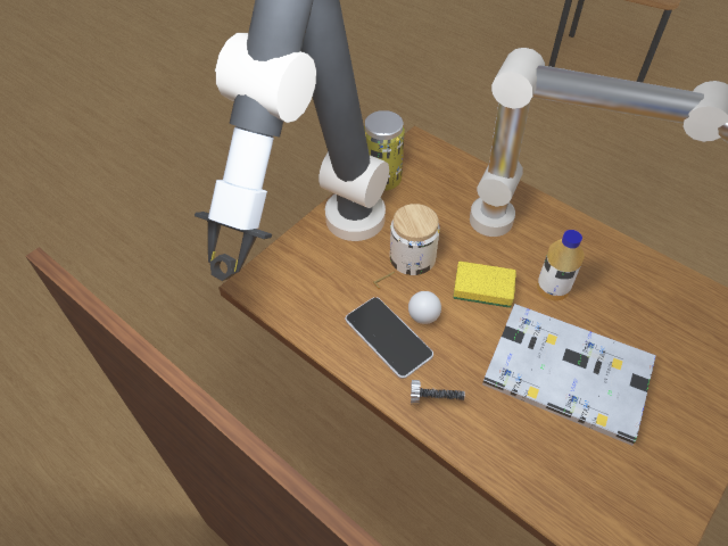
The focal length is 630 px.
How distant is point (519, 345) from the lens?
1.06m

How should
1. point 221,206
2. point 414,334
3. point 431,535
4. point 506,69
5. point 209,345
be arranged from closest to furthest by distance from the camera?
point 221,206 < point 506,69 < point 414,334 < point 431,535 < point 209,345

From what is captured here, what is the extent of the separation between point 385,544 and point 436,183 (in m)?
0.97

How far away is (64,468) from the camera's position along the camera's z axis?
5.892 ft

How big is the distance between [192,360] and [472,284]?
1.18 m

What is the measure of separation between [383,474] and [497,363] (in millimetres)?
869

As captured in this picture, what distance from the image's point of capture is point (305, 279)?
116.4 cm

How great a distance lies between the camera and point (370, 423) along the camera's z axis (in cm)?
187.3

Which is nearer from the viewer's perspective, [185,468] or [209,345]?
[185,468]

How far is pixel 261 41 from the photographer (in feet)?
2.55

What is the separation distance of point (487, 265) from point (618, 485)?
41.7cm

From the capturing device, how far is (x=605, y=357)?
1040 mm

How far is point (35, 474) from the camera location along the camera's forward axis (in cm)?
178.4

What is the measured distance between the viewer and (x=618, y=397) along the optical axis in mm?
996

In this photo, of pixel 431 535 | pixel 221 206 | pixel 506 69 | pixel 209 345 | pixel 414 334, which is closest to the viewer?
pixel 221 206

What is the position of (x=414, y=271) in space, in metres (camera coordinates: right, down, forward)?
(0.092, -0.003, 1.151)

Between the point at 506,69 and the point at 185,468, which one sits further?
the point at 185,468

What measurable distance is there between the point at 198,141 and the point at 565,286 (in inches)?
76.93

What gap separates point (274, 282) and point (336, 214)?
17.9 centimetres

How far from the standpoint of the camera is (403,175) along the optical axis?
1.33 metres

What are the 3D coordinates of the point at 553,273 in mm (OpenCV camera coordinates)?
(323, 1, 1080)

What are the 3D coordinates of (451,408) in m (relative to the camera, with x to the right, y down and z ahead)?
(0.138, 0.215, 1.004)
